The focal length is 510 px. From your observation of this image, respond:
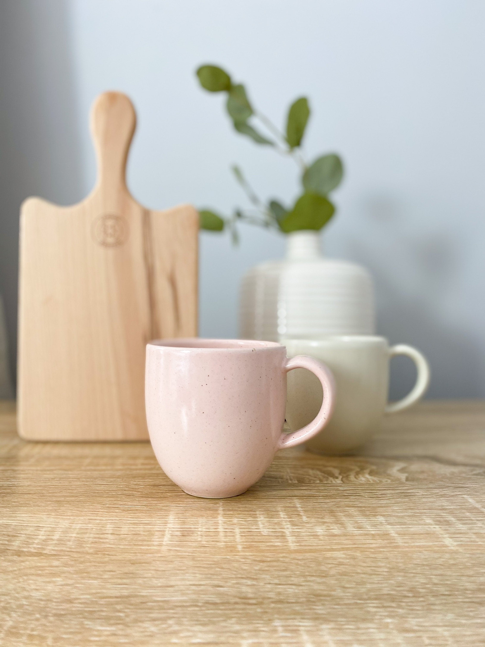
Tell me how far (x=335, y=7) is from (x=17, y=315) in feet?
2.67

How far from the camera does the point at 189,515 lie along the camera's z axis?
0.38m

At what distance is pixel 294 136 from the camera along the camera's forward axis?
30.0 inches

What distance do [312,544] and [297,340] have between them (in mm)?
223

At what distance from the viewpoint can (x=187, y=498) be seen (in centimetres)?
41

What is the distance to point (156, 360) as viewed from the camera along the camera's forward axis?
410mm

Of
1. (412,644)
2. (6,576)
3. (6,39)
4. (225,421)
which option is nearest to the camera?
(412,644)

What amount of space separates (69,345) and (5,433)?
147 mm

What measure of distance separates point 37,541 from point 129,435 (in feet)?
0.79

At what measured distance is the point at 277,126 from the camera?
3.10 feet

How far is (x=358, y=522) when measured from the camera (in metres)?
0.37

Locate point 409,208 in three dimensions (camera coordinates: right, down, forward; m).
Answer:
(0.32, -0.22, 0.97)

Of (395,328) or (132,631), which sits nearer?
(132,631)

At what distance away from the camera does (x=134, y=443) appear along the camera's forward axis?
579 millimetres

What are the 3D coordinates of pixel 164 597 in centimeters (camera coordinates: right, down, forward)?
(-4, 15, 28)

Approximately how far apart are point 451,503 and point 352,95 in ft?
2.58

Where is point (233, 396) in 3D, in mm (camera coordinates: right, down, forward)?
(-7, 55, 386)

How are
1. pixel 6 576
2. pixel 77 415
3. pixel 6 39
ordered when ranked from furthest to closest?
pixel 6 39
pixel 77 415
pixel 6 576

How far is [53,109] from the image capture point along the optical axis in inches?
35.8

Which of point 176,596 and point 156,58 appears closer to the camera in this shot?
point 176,596

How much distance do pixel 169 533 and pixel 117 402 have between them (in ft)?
0.81

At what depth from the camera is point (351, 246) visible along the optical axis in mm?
976

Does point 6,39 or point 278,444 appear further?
point 6,39
